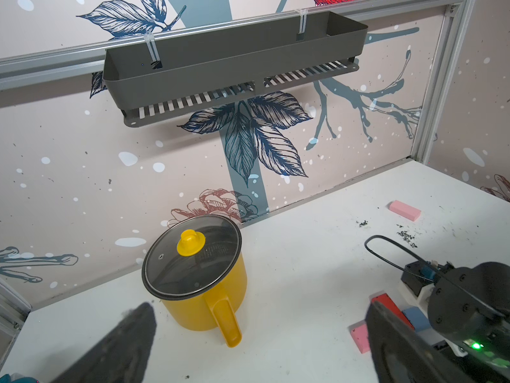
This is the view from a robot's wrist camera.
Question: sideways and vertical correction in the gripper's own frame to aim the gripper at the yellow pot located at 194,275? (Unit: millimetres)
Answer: 99 mm left, 175 mm down

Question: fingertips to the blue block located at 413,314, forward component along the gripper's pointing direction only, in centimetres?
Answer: 16.4 cm

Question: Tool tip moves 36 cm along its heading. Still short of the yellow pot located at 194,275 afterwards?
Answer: No

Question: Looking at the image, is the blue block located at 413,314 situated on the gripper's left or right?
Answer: Right

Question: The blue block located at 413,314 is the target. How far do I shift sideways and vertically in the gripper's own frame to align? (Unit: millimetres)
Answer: 250 mm right, 240 mm down

